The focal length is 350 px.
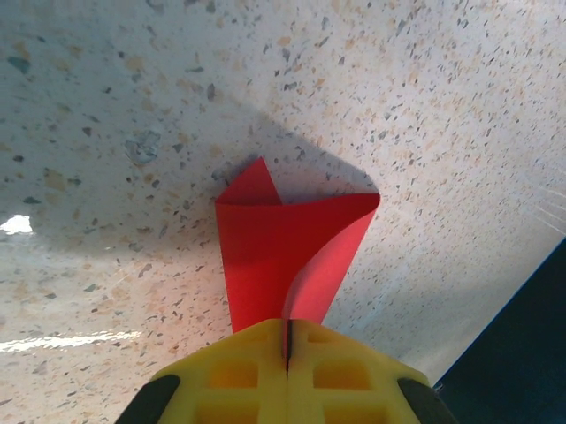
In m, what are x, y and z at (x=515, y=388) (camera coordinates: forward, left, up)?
(0.604, -0.412, -0.314)

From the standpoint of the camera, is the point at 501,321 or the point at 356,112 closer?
the point at 356,112

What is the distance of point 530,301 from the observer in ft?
1.965

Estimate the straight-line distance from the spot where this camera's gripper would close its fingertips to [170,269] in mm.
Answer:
40

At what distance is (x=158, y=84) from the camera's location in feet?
0.234

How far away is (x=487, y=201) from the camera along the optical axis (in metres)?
0.231

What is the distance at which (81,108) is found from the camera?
0.066 metres

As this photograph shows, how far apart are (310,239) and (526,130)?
0.579 ft

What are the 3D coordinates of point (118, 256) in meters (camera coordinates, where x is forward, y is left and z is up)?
(0.089, 0.043, -0.012)

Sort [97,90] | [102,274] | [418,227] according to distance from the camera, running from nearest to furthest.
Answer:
[97,90] < [102,274] < [418,227]

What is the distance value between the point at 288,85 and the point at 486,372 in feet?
2.410

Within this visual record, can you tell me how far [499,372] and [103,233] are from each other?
2.450 ft

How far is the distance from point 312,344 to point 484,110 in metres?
0.142

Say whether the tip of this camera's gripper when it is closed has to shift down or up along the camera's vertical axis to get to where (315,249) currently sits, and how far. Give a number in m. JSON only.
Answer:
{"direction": "up", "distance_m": 0.023}

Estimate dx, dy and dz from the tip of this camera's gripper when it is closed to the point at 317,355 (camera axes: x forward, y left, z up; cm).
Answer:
(-2.3, -0.6, 0.5)

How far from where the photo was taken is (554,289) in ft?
1.909

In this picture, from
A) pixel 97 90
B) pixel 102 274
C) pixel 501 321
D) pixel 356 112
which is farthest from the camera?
pixel 501 321

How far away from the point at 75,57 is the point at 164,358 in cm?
10.2

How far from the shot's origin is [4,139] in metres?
0.062

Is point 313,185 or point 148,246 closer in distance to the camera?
point 148,246

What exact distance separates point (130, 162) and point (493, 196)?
0.234 meters

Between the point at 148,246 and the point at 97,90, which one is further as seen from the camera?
the point at 148,246

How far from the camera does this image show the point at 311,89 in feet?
0.311

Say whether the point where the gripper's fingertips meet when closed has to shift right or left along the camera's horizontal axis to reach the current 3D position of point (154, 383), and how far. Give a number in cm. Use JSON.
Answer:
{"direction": "left", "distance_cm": 2.4}

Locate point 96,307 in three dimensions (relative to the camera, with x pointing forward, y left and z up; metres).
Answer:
(0.094, 0.051, -0.027)

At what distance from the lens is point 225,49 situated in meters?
0.075

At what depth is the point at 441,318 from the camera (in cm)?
34.7
